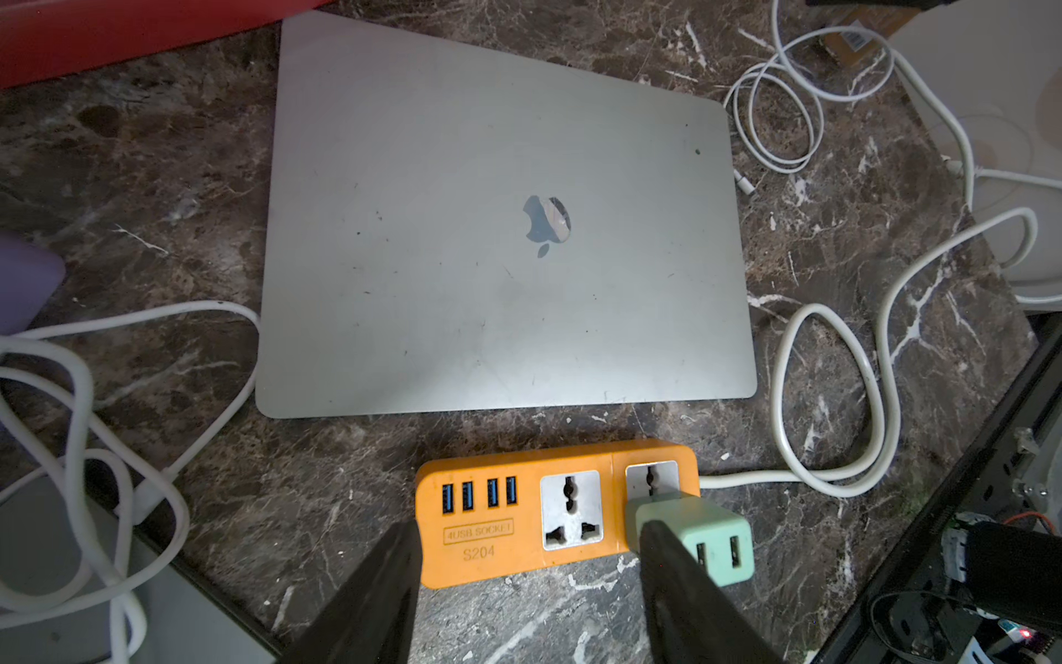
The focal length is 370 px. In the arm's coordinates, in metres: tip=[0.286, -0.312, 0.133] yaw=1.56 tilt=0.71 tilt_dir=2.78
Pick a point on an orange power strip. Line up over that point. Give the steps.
Orange power strip: at (518, 467)
Spot straight below the gripper: (472, 479)
Error right in the image ≈ 0.022 m
Error up in the image ≈ 0.004 m
Image right, in the arm's axes = (cos(yaw), sin(yaw)) = (cos(1.56), sin(1.56)) = (0.011, 1.000)
Image up, in the arm's axes = (-sin(yaw), cos(yaw)) = (-1.000, 0.011)
Move = error right × image right + error up × image up = 0.022 × (0.011, 1.000) + 0.004 × (-1.000, 0.011) = (-0.004, 0.022) m
New position = tip + move = (0.286, -0.312) + (-0.004, 0.022) = (0.282, -0.290) m
Distance to move = √((-0.004)² + 0.022²) = 0.022 m
Lined up before moving (within 0.02 m)? 0.022 ≥ 0.02, so no
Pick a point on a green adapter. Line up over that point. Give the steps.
Green adapter: at (707, 541)
Spot straight below the gripper: (472, 479)
Error right in the image ≈ 0.096 m
Error up in the image ≈ -0.022 m
Image right, in the arm's axes = (cos(yaw), sin(yaw)) = (cos(1.56), sin(1.56)) = (0.011, 1.000)
Image up, in the arm's axes = (-sin(yaw), cos(yaw)) = (-1.000, 0.011)
Move = error right × image right + error up × image up = 0.096 × (0.011, 1.000) + (-0.022) × (-1.000, 0.011) = (0.023, 0.096) m
New position = tip + move = (0.286, -0.312) + (0.023, 0.096) = (0.309, -0.216) m
Distance to move = √(0.023² + 0.096²) = 0.099 m
Lined up before moving (within 0.02 m)? 0.099 ≥ 0.02, so no
